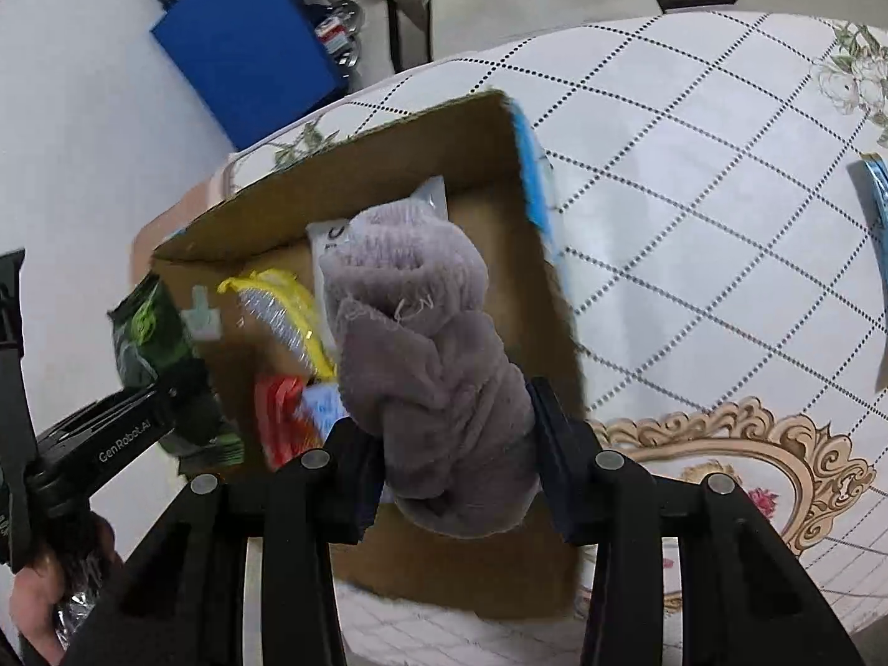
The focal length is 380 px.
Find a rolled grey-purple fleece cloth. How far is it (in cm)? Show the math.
Location: (427, 365)
Endpoints: (343, 403), (503, 347)
Size in the image = sqrt((503 - 343)^2 + (403 - 347)^2) = 170 px
Actual size ≈ 4.4 cm
Distance from the camera = focal length * actual size / size in the image = 380 * 4.4 / 170 = 9.8 cm
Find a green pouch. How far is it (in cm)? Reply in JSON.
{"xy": [152, 333], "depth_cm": 16.7}
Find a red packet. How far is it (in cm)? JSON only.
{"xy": [279, 412], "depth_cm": 28.2}
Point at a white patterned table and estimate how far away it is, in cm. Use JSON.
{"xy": [713, 239], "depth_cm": 20.1}
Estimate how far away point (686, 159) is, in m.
0.205
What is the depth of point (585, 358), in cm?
23.5
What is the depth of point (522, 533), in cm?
19.8
